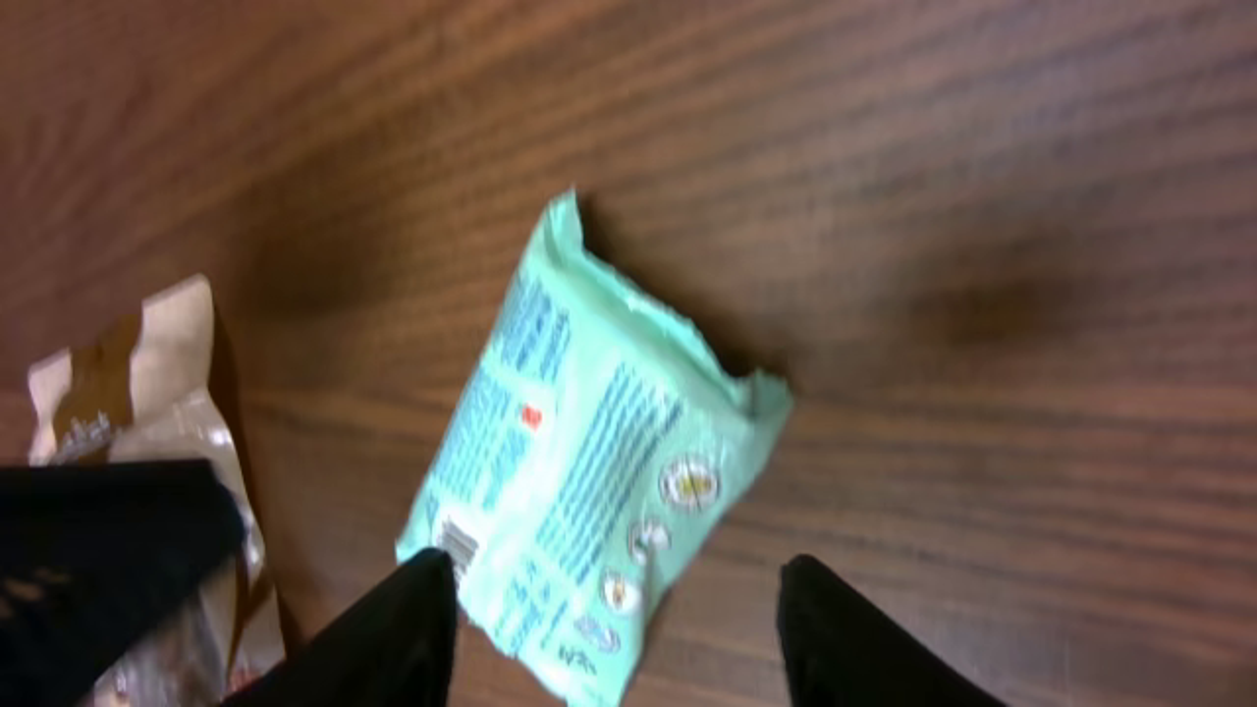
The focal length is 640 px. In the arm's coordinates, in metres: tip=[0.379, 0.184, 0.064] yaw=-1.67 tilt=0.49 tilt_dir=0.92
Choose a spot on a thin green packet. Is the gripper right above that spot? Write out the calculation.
Thin green packet: pixel (609, 442)
Where the gripper would land: (706, 485)
Gap right in the image ≈ -0.023 m
Gap up in the image ≈ 0.006 m
Image right, in the arm's axes = (cos(yaw), sin(yaw)) = (cos(-1.67), sin(-1.67)) = (-0.099, -0.995)
Image up, in the arm's axes = (-sin(yaw), cos(yaw)) = (0.995, -0.099)
Move = gap right * image right + gap up * image up = -0.023 * (-0.099, -0.995) + 0.006 * (0.995, -0.099) = (0.008, 0.022) m
New position = tip + move = (0.379, 0.184) + (0.008, 0.022) = (0.387, 0.206) m
Length of the move = sqrt(0.008^2 + 0.022^2) = 0.023 m
Lined up (within 0.02 m)? 0.023 >= 0.02, so no
